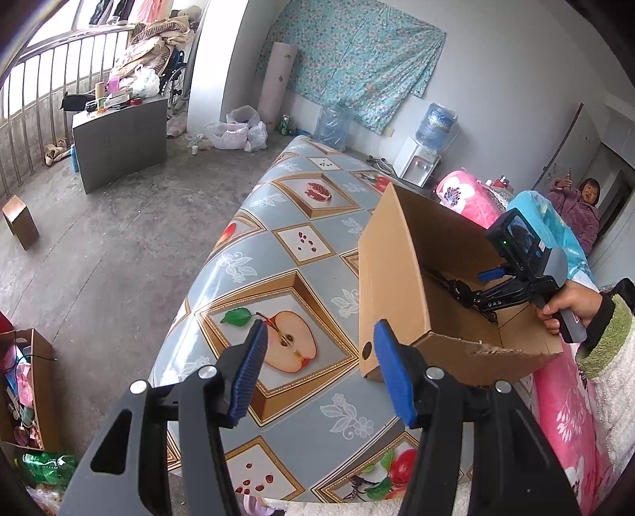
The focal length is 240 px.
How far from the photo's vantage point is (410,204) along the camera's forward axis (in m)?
0.319

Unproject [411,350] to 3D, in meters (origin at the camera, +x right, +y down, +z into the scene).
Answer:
(0.038, 0.034, 0.090)

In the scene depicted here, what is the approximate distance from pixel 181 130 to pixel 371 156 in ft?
5.358

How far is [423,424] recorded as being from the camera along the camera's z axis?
0.193 ft

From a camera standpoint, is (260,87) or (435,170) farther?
(435,170)

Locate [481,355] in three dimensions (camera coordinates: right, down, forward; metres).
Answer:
(0.147, 0.079, 0.173)

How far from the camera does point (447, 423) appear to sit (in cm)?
5.1

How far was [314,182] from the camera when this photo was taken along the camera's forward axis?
1.501 feet

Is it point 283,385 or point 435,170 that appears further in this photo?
point 435,170

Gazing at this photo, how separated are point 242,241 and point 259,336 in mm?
223

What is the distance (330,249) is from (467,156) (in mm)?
2232

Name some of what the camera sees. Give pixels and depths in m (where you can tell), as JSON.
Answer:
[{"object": "child", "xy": [579, 206]}, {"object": "small box", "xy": [19, 222]}, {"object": "cardboard box", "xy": [390, 274], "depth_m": 0.235}, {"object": "table", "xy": [285, 254], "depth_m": 0.308}, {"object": "grey cabinet", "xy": [118, 139]}, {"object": "pink blanket", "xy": [563, 405]}]

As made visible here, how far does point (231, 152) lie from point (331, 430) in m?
1.608

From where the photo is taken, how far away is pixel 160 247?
2.622ft

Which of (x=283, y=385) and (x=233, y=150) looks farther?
(x=233, y=150)

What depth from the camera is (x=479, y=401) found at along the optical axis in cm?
6.0

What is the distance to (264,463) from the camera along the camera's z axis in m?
0.152

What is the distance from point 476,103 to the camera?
1420 millimetres
